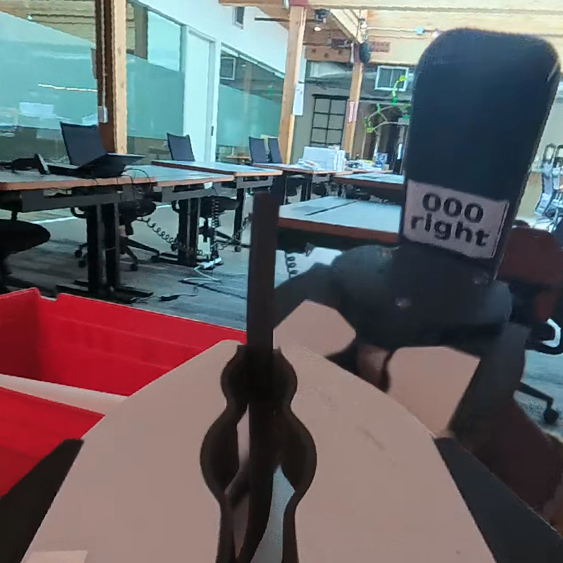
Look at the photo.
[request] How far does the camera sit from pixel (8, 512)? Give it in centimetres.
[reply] 7
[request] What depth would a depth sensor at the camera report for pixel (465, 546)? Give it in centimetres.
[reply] 7
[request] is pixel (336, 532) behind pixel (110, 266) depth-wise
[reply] no
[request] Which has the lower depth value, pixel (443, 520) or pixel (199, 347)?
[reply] pixel (443, 520)
